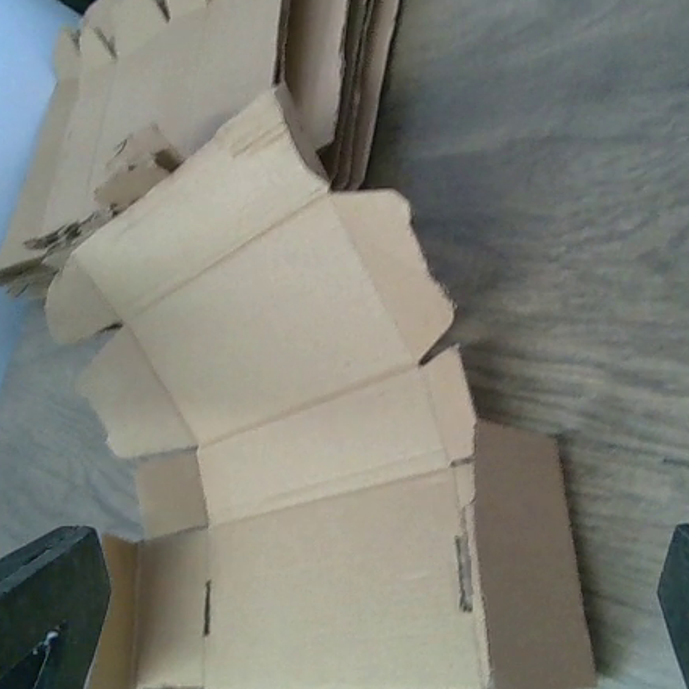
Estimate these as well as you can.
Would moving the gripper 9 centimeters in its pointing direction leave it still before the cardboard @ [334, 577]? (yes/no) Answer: Yes
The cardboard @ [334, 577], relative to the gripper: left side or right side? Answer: Left
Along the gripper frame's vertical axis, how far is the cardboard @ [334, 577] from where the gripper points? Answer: 16.2 centimeters down
